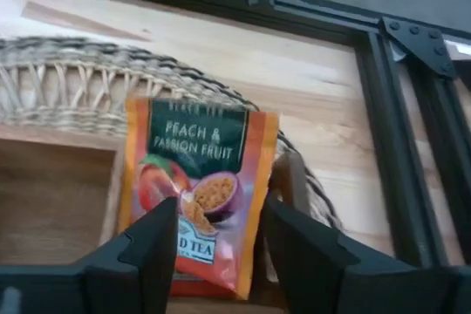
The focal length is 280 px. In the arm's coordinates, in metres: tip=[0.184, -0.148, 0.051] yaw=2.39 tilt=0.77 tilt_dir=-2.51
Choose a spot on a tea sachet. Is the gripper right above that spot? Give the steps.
Tea sachet: at (198, 196)
Going straight down, the gripper lands at: (214, 213)
Offset right in the image ≈ -0.008 m
Offset up in the image ≈ 0.007 m
Image right, in the arm's axes = (cos(yaw), sin(yaw)) = (cos(2.39), sin(2.39)) = (-0.731, 0.683)
Image up, in the arm's axes = (-sin(yaw), cos(yaw)) = (-0.683, -0.731)
Move = offset right · image right + offset up · image up = -0.008 · (-0.731, 0.683) + 0.007 · (-0.683, -0.731) = (0.001, -0.011) m
New position = tip + move = (0.184, -0.148) + (0.001, -0.011) = (0.185, -0.159) m
Distance to move = √(0.001² + (-0.011)²) = 0.011 m
Lined up (within 0.02 m)? 0.011 < 0.02, so yes
